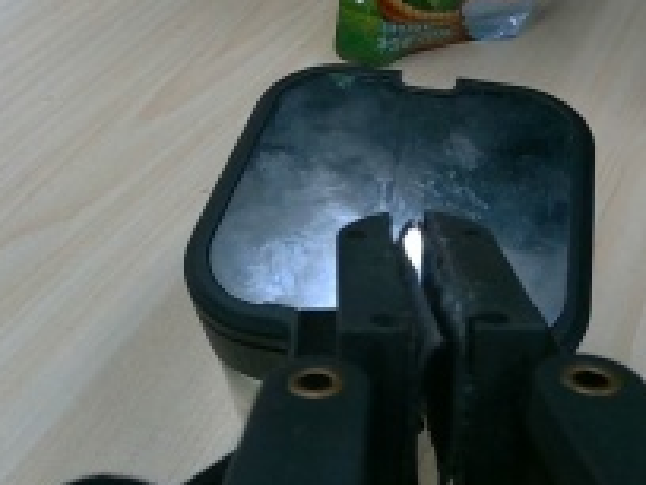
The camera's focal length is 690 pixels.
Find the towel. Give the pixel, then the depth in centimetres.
not visible
